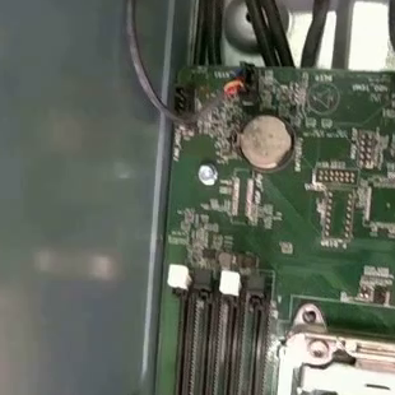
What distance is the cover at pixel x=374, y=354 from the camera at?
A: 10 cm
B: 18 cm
B: 18 cm
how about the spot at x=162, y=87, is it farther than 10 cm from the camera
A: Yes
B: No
A: Yes
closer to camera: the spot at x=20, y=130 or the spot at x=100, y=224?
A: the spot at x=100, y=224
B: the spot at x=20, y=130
B: the spot at x=20, y=130
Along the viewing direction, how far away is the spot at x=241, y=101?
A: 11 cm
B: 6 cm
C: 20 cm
C: 20 cm
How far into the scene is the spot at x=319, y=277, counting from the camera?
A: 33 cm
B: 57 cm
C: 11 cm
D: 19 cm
D: 19 cm
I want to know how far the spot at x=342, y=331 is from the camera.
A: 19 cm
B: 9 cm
A: 19 cm
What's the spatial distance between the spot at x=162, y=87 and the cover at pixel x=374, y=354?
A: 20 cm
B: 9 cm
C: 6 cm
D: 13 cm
D: 13 cm
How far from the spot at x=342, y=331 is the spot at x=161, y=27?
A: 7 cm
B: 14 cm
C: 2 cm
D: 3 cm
B: 14 cm
